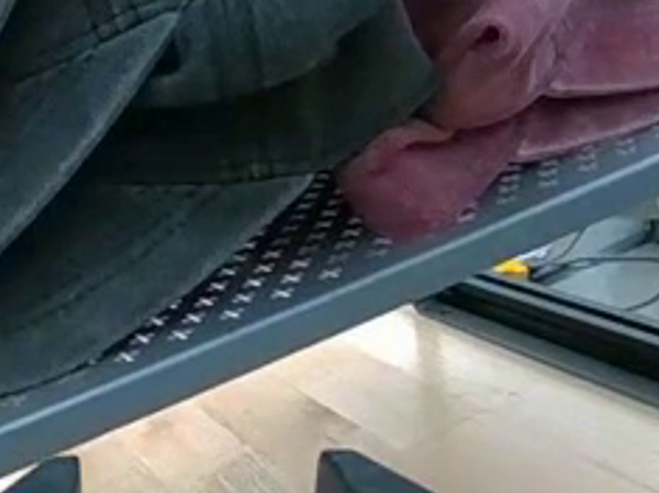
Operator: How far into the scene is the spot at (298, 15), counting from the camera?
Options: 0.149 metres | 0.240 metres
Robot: 0.240 metres
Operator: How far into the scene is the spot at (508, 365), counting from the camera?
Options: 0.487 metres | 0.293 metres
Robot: 0.487 metres
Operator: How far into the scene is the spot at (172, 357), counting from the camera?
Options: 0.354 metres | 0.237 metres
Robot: 0.237 metres
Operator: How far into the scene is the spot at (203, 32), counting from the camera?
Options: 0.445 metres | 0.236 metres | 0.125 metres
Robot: 0.236 metres
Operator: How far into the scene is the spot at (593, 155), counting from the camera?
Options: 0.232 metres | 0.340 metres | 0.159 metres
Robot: 0.340 metres
